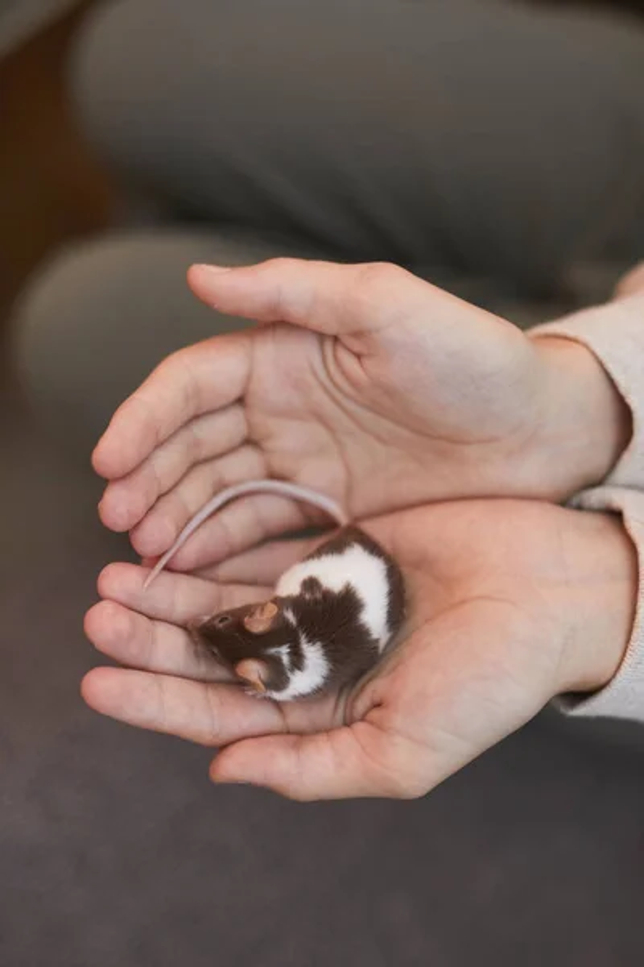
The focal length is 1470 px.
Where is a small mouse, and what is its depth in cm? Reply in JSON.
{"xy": [306, 610], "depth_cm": 41.9}
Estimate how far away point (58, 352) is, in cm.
45.6
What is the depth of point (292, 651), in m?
0.416
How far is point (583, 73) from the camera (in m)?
0.462
